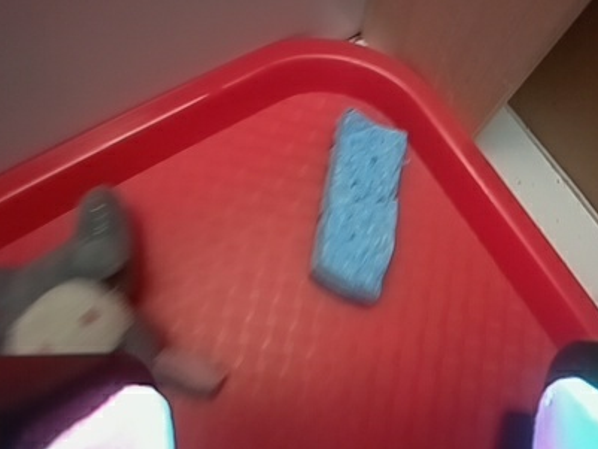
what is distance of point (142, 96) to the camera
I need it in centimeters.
Maybe 19.3 cm.
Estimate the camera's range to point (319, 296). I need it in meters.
Point (319, 296) sits about 0.191 m away.
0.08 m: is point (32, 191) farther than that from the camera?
yes
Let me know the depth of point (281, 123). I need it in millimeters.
213 mm, roughly.
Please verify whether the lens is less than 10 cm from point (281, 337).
no
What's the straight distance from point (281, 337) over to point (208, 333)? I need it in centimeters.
Best guess: 2.7 cm.
